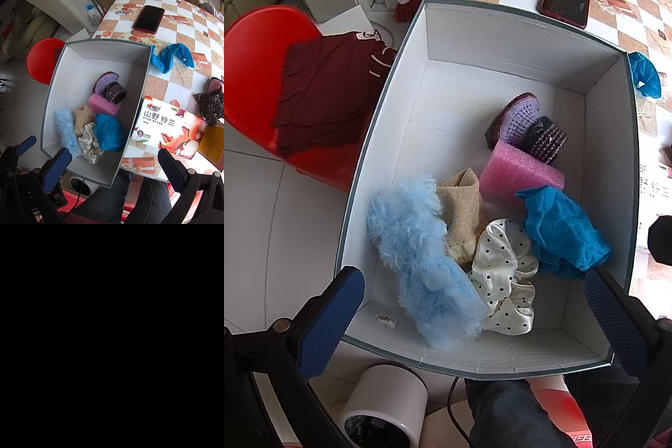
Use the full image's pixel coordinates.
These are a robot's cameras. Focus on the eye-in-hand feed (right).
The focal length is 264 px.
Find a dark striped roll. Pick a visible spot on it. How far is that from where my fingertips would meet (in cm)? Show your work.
Where the fingertips would meet: pixel (473, 262), depth: about 13.1 cm
Dark striped roll: pixel (547, 139), depth: about 22.3 cm
Ahead = object depth - fingertip depth = 22.3 - 13.1 = 9.2 cm
Right of the fingertips: about 6.5 cm
Down from the fingertips: about -8.2 cm
Straight-line distance = sqrt(ahead^2 + right^2 + down^2) = sqrt(9.2^2 + 6.5^2 + (-8.2)^2) = 13.9 cm
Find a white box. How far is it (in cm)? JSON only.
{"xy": [609, 175], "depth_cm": 22.0}
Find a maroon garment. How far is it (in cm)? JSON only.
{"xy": [326, 94], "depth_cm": 51.0}
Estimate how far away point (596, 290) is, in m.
0.097
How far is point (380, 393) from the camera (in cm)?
54.7
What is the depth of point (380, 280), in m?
0.230
